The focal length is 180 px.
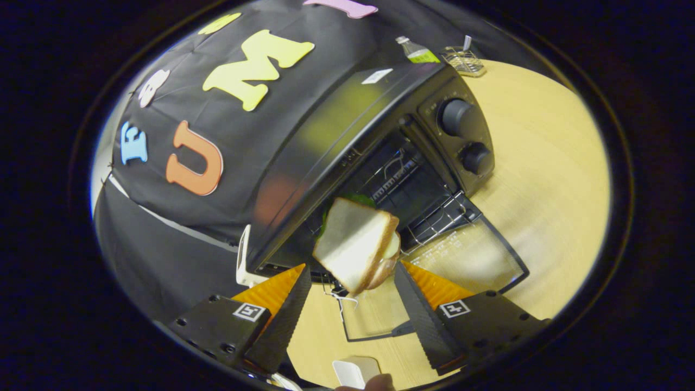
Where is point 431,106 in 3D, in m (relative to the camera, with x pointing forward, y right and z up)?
(0.099, 0.056, 0.075)

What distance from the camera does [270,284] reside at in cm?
10.1

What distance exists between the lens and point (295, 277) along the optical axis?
0.118 meters

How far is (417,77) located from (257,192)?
2.171ft

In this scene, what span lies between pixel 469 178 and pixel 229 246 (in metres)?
0.975

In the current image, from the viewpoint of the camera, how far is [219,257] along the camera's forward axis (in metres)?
0.636

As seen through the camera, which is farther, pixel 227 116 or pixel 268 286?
pixel 227 116

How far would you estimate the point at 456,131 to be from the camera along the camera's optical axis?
0.347 ft

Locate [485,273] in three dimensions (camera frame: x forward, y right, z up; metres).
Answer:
(0.142, 0.158, -0.104)

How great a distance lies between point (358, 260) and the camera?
0.605 ft

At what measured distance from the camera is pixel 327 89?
467 millimetres

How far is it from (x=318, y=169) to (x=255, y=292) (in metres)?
0.111

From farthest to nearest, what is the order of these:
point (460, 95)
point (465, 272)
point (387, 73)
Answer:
point (465, 272), point (387, 73), point (460, 95)

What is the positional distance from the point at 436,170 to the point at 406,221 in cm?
10.9

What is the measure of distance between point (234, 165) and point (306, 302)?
0.557 metres

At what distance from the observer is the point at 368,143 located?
0.361ft

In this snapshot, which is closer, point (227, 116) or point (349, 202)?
point (349, 202)

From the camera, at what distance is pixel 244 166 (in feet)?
1.747

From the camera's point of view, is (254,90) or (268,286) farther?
(254,90)

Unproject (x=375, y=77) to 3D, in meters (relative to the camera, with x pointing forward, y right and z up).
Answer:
(0.146, 0.025, 0.151)

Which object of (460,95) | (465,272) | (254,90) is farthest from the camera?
(254,90)

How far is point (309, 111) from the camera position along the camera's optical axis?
49.6 cm

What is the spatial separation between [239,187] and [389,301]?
640mm
